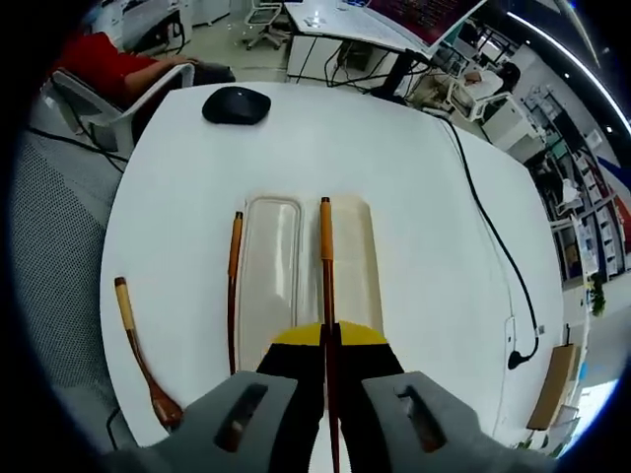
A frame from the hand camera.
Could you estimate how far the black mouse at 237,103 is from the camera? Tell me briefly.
The camera sees the black mouse at 237,103 at a depth of 0.220 m.
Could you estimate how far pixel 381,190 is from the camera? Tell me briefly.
The camera sees pixel 381,190 at a depth of 0.250 m.
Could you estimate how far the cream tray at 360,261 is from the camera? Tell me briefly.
The camera sees the cream tray at 360,261 at a depth of 0.203 m.
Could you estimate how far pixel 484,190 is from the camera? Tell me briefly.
The camera sees pixel 484,190 at a depth of 0.332 m.
